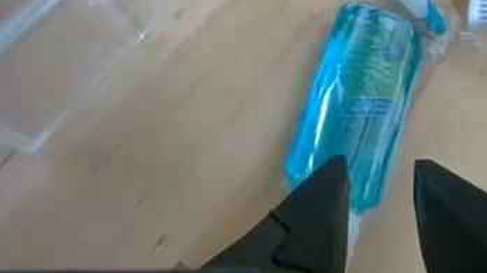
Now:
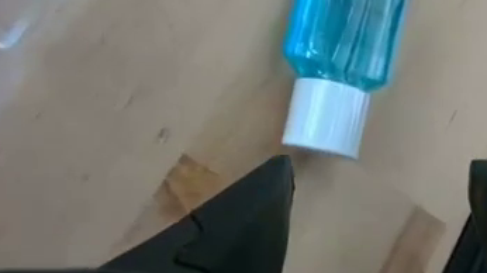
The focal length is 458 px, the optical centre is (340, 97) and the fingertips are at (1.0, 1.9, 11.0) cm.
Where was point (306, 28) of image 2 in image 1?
[307, 150]
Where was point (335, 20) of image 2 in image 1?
[335, 145]
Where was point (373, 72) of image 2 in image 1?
[367, 195]
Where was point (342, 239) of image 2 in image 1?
out of view
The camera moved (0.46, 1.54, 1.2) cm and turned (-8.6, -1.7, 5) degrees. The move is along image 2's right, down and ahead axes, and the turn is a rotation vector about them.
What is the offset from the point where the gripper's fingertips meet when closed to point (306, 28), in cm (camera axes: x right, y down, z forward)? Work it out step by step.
In image 1: (307, 150)
Lens distortion: small
With the camera's turn undone = (307, 150) rotated by (8.6, 1.7, -5) degrees = (323, 83)
Disparity in y = 83 - 28 = 55 px
Pixels from centre = 83 - 97 = -14 px
Depth = (focal length · move down - pixels from centre · move ahead) / disparity = (458 · 1.54 - (-14) · 1.2) / 55 = (705.32 - (-16.8)) / 55 = 722.12 / 55 = 13.1 cm
Right of the camera = (x - centre x) · depth / focal length = (306 - 340) · 13.1 / 458 = -1.0 cm
Down from the camera = (y - centre y) · depth / focal length = (28 - 97) · 13.1 / 458 = -2.0 cm
From the fingertips = (right, down, depth) - fingertips = (-1.0, -2.0, 13.1) - (1.0, 1.9, 11.0) = (-2.0, -3.9, 2.1) cm
If I closed now, would that point be between the fingertips? no
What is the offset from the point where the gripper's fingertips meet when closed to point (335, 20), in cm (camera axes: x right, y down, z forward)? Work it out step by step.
In image 1: (335, 145)
Lens distortion: small
With the camera's turn undone = (335, 145) rotated by (8.6, 1.7, -5) degrees = (350, 76)
Disparity in y = 76 - 20 = 56 px
Pixels from centre = 76 - 97 = -21 px
Depth = (focal length · move down - pixels from centre · move ahead) / disparity = (458 · 1.54 - (-21) · 1.2) / 56 = (705.32 - (-25.2)) / 56 = 730.52 / 56 = 13.0 cm
Right of the camera = (x - centre x) · depth / focal length = (335 - 340) · 13.0 / 458 = -0.1 cm
Down from the camera = (y - centre y) · depth / focal length = (20 - 97) · 13.0 / 458 = -2.2 cm
From the fingertips = (right, down, depth) - fingertips = (-0.1, -2.2, 13.0) - (1.0, 1.9, 11.0) = (-1.1, -4.1, 2.0) cm
If I closed now, would that point be between the fingertips? no
